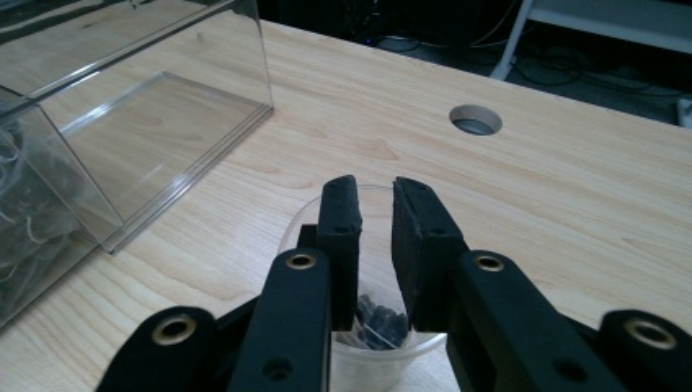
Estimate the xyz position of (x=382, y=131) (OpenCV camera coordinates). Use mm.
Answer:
(35, -61, 328)

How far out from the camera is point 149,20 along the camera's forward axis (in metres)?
0.34

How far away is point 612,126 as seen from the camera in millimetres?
339

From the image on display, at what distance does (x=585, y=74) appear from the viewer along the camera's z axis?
1.76 metres

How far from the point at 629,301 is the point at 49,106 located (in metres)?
0.34

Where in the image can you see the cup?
(384,332)

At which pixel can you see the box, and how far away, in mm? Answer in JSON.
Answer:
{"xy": [123, 123], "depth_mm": 208}

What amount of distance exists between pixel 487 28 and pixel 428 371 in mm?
1915

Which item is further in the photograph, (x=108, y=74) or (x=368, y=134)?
(x=368, y=134)

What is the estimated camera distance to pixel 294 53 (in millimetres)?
426

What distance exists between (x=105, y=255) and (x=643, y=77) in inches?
91.88

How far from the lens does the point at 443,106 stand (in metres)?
0.36

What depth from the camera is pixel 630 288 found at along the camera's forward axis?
0.22 meters

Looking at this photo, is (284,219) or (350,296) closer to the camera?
(350,296)

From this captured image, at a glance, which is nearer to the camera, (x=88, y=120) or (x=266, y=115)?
(x=88, y=120)

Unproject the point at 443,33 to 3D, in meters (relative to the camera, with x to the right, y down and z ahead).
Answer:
(0.454, -0.752, 1.621)

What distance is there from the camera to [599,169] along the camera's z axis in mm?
298

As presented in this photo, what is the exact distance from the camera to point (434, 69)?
1.337ft

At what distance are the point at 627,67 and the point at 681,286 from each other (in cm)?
210.6
